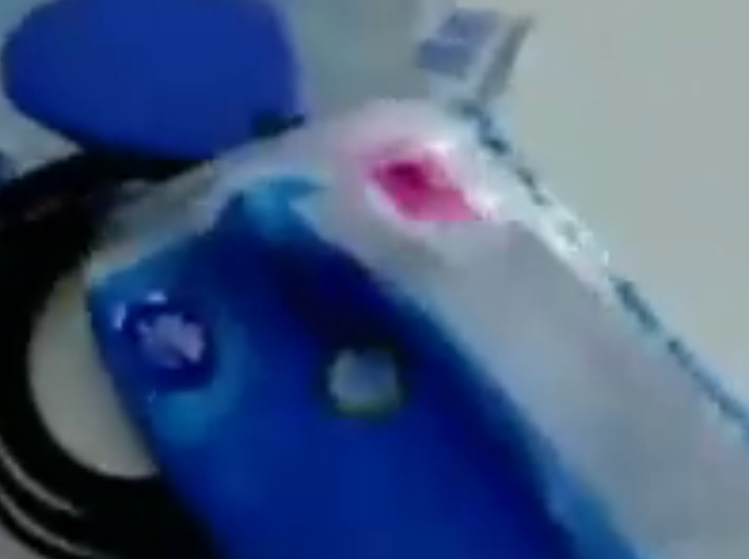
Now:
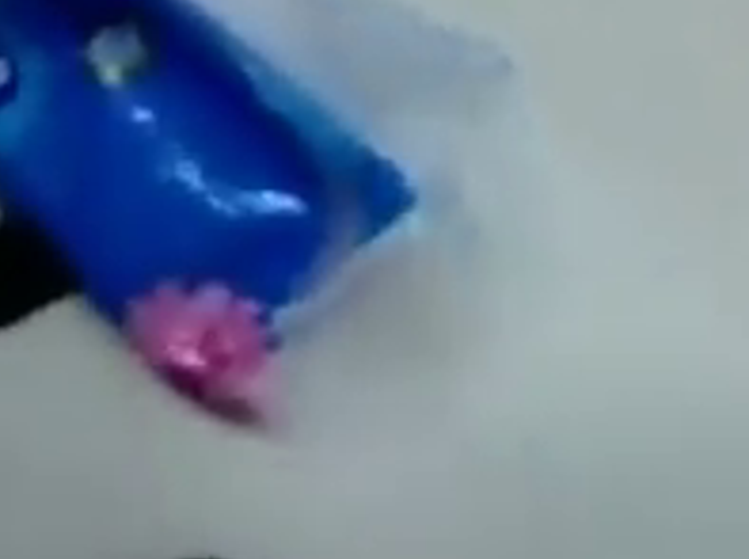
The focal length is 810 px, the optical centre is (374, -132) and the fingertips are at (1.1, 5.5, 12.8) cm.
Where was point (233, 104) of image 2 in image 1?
[496, 482]
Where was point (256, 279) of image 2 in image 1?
out of view
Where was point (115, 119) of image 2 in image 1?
[341, 456]
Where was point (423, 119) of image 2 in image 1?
out of view
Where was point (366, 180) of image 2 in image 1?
out of view
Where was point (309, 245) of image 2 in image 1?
out of view
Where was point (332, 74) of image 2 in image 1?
[632, 490]
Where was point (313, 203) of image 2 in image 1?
out of view
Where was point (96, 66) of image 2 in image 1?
[333, 392]
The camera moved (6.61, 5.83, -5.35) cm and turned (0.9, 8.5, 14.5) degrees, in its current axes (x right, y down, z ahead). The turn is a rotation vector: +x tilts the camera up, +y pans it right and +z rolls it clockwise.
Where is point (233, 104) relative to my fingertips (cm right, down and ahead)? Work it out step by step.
Match in image 1: (496, 482)
Lens distortion: too large to triangulate
Depth by eye ≈ 17.5 cm
Right of the camera ≈ -3.2 cm
Down from the camera ≈ 5.3 cm
From the fingertips = (right, down, depth) - fingertips = (-3.2, 5.3, 17.5) - (1.1, 5.5, 12.8) = (-4.3, -0.2, 4.7) cm
Would closing now pinch that exact spot? no
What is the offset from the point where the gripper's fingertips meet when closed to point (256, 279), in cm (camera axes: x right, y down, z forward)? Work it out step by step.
Match in image 1: out of view, so can't triangulate
Depth by eye ≈ 15.8 cm
Right of the camera ≈ -2.5 cm
Down from the camera ≈ 8.9 cm
From the fingertips = (right, down, depth) - fingertips = (-2.5, 8.9, 15.8) - (1.1, 5.5, 12.8) = (-3.6, 3.4, 3.0) cm
Would closing now pinch that exact spot? no
